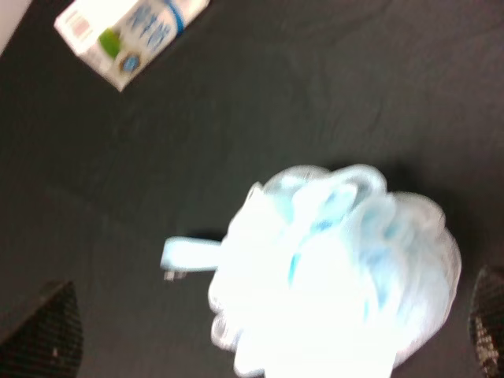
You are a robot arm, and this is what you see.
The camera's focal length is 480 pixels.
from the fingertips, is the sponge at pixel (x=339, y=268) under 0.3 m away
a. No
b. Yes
b
